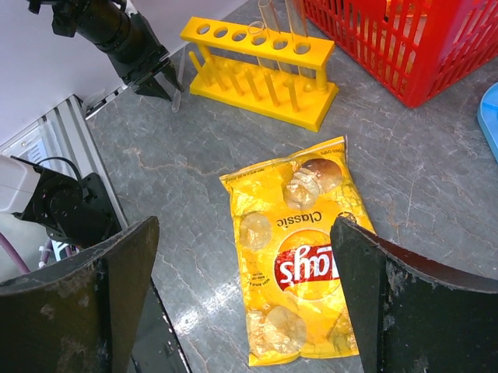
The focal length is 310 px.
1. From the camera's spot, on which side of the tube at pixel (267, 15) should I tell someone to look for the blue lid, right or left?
right
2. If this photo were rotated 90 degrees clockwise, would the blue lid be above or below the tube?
below
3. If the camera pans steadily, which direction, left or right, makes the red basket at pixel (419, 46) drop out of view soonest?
left
